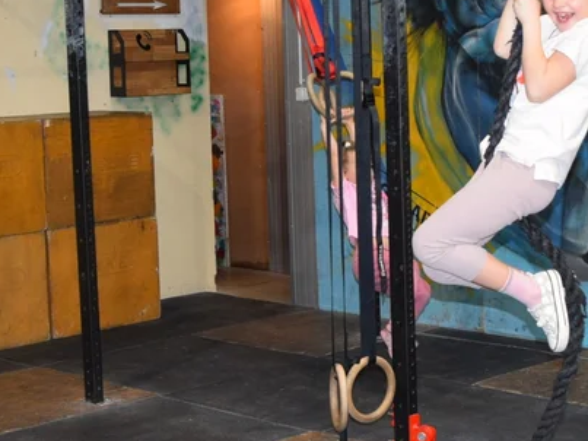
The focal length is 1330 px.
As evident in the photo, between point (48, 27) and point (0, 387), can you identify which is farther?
point (48, 27)

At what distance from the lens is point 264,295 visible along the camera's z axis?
29.6ft

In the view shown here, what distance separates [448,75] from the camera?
7.55 metres

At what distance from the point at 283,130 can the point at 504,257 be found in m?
2.24

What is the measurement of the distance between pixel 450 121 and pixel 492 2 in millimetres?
752

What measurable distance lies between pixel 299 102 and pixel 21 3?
1785 millimetres

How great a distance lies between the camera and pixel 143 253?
8.26 metres

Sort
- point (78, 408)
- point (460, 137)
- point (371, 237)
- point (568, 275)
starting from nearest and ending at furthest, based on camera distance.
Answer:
point (568, 275) < point (371, 237) < point (78, 408) < point (460, 137)

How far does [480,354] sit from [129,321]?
233 cm

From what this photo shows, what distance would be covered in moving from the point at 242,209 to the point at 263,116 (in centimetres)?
79

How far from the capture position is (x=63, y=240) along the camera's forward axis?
25.8 ft

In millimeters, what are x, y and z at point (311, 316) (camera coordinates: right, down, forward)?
(112, 593, 8290)

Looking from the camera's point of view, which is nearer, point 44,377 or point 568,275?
point 568,275

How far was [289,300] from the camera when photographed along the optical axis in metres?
8.80

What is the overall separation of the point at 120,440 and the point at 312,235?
9.78 feet

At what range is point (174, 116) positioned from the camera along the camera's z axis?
8811 mm

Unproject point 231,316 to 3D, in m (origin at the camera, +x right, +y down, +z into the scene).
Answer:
(-0.39, 0.60, 8.36)

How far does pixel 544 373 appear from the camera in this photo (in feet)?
21.5

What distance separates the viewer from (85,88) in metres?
6.06

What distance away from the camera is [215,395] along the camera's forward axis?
21.1 ft

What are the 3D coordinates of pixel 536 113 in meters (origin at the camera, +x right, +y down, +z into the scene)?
(0.68, -0.30, 3.66)

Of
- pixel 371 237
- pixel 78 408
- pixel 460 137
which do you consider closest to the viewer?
pixel 371 237

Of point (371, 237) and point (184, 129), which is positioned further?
point (184, 129)
